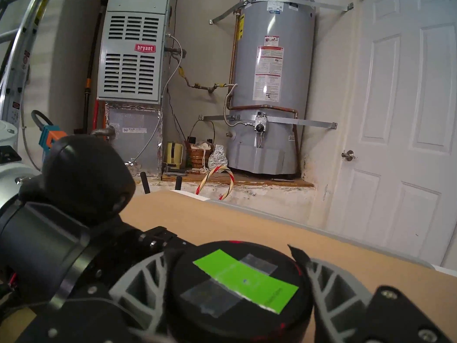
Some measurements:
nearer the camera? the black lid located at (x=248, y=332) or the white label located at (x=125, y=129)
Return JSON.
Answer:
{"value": "black lid"}
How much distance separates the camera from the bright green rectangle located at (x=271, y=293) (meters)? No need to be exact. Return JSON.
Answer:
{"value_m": 0.09}
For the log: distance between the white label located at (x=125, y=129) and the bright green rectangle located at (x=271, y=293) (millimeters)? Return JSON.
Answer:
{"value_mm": 1518}
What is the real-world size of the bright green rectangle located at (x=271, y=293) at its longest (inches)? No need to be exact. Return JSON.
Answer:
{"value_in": 2}
